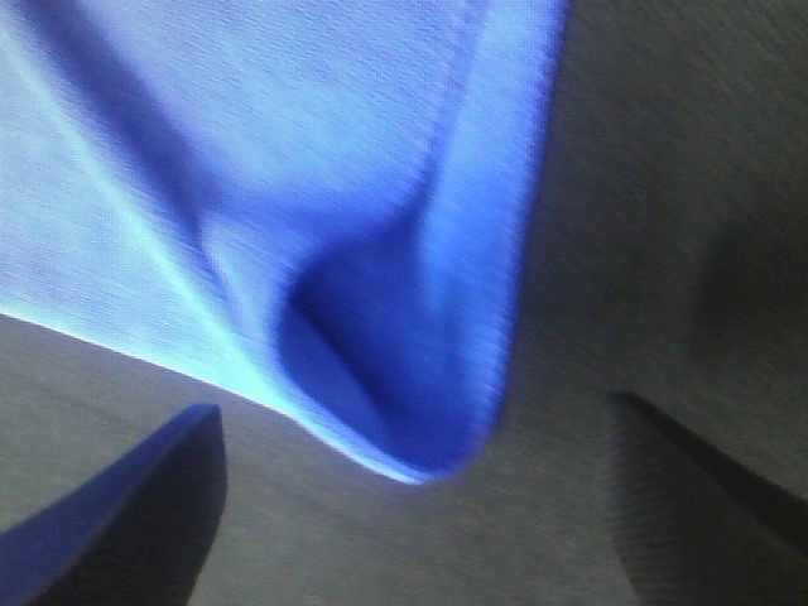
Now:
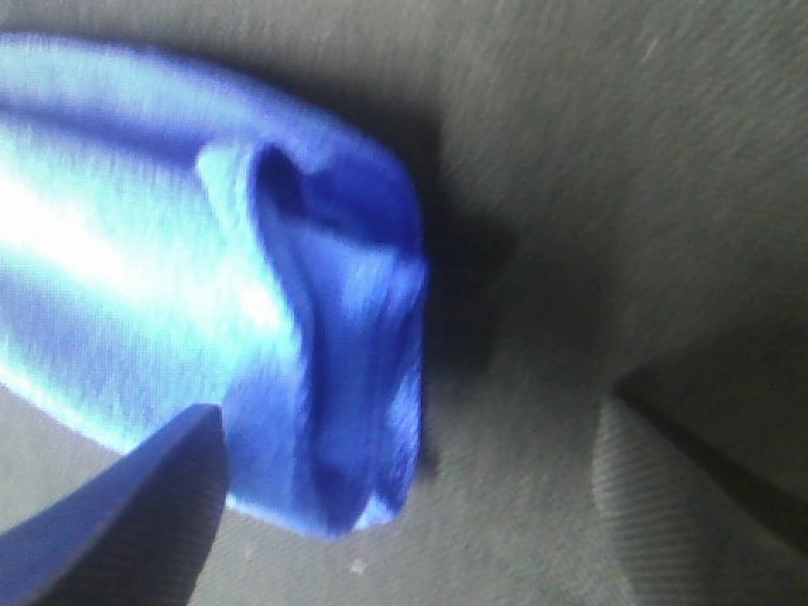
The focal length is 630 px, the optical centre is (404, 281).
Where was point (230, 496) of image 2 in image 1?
moved
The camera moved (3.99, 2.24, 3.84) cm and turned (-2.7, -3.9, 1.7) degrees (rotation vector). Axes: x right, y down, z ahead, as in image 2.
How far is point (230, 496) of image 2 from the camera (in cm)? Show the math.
Match in image 1: it moved, so can't triangulate
Estimated depth ≈ 12.5 cm
